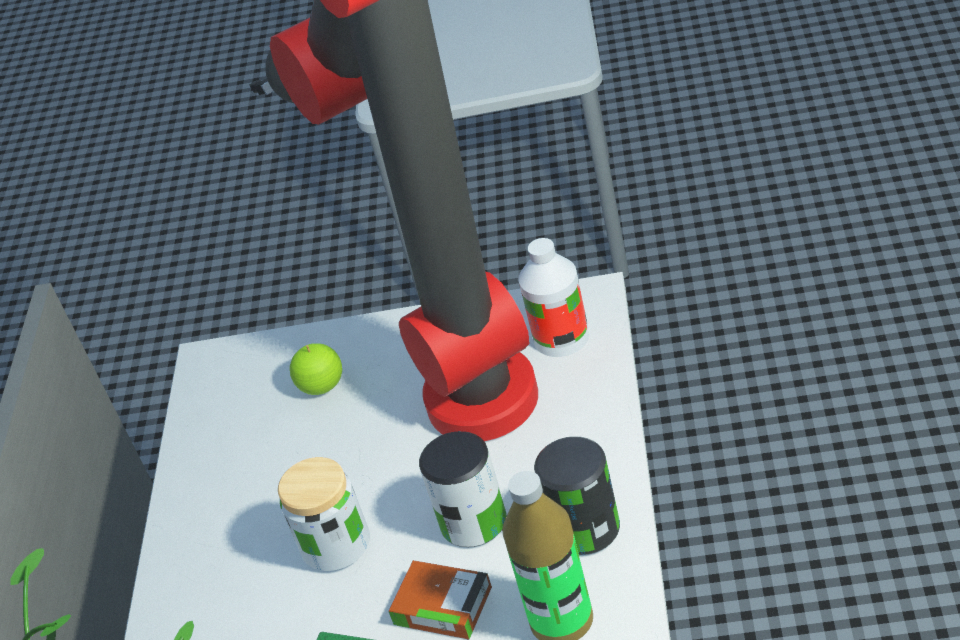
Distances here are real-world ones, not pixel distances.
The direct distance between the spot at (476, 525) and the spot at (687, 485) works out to three feet.
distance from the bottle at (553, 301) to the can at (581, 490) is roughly one foot
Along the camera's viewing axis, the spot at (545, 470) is five feet out.
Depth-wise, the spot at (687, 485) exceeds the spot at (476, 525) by three feet.
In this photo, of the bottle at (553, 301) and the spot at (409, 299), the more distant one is the spot at (409, 299).
